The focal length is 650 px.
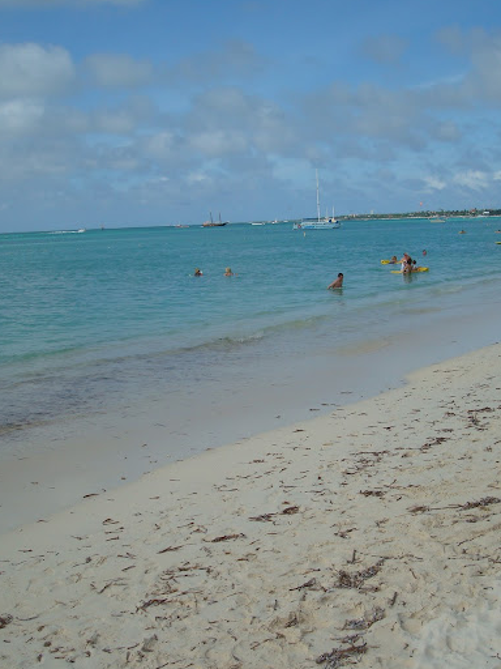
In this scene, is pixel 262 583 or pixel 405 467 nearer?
pixel 262 583

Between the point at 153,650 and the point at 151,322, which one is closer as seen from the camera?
the point at 153,650

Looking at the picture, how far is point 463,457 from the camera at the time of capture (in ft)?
26.2

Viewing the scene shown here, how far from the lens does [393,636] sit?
4377 mm

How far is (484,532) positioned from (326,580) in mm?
1578

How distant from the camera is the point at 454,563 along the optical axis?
17.2 feet

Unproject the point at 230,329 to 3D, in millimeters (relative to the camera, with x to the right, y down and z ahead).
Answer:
(-703, -152, 22600)

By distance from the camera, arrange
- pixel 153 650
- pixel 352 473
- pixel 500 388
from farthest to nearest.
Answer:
pixel 500 388 → pixel 352 473 → pixel 153 650

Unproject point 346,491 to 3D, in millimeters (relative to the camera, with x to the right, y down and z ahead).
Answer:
(1072, 1759, 7205)

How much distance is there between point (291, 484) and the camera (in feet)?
25.1

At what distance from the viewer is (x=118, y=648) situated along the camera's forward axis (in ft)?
14.9

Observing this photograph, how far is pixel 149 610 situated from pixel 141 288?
3517cm

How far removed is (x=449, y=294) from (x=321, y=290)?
6677 millimetres

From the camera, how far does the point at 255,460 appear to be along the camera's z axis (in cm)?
877

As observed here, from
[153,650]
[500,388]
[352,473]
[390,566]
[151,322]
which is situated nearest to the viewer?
[153,650]

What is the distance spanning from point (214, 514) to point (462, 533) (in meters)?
2.56

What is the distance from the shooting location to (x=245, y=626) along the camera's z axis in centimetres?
468

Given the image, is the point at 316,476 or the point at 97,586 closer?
the point at 97,586

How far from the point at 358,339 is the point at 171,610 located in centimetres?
1546

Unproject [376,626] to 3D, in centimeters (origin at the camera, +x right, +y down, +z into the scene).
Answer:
(89, 206, 451)

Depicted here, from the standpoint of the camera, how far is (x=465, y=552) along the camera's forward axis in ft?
17.7

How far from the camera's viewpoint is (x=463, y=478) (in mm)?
7228

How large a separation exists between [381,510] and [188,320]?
1913 centimetres
